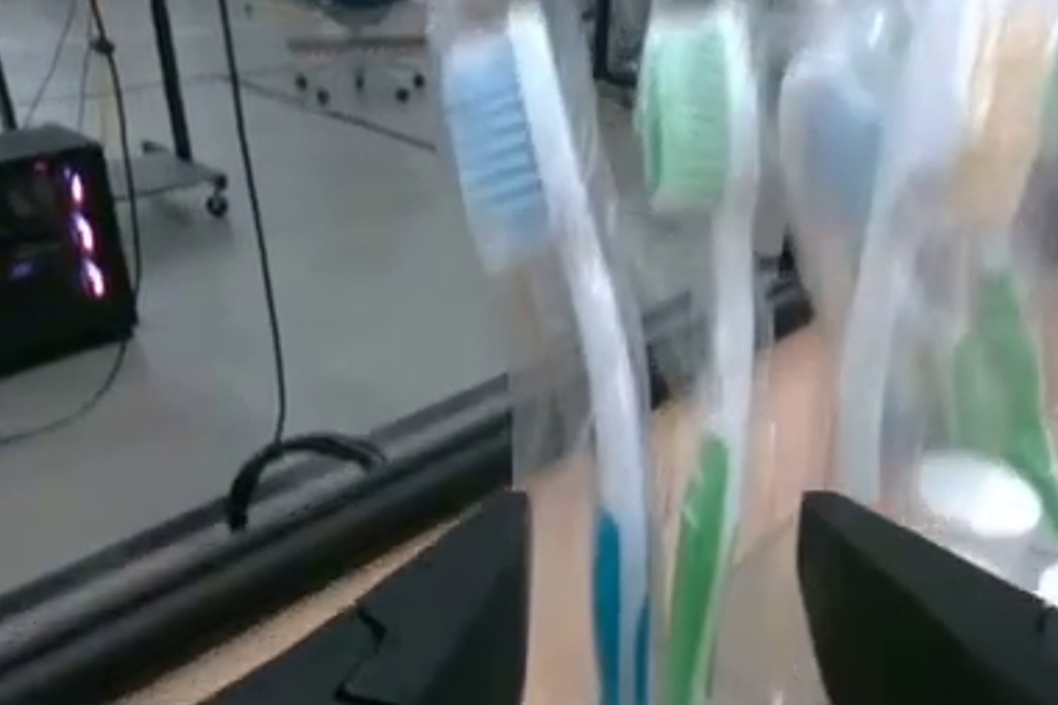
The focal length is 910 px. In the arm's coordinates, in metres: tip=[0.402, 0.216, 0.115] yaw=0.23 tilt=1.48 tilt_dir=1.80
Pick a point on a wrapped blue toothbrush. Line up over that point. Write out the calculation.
Wrapped blue toothbrush: pixel (613, 553)
Spot straight below the gripper: (651, 622)
Offset right in the picture ~ -0.005 m
Offset up in the picture ~ 0.003 m
Picture right, in the arm's axes = (cos(yaw), sin(yaw)) = (cos(0.23), sin(0.23)) = (0.974, 0.228)
Picture up, in the arm's axes = (-sin(yaw), cos(yaw)) = (-0.228, 0.974)
Move = offset right * picture right + offset up * picture up = -0.005 * (0.974, 0.228) + 0.003 * (-0.228, 0.974) = (-0.006, 0.002) m
New position = tip + move = (0.402, 0.216) + (-0.006, 0.002) = (0.396, 0.218) m
Distance to move = sqrt((-0.006)**2 + 0.002**2) = 0.006 m
Lined up already (within 0.02 m)? 0.006 < 0.02, so yes
